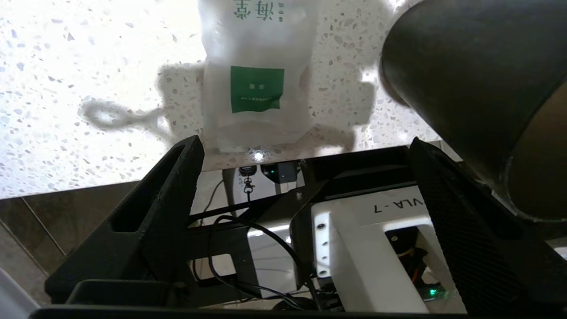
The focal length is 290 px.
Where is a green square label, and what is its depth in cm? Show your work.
Location: (257, 83)
Endpoints: (231, 89), (282, 89)
Apparent size = 282 − 231 = 51 px
Real size ≈ 2.9 cm
Depth = focal length × real size ÷ apparent size = 290 × 2.9 ÷ 51 = 16.5 cm
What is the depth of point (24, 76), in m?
0.160
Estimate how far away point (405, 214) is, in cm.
34.1
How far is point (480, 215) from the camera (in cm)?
8.6
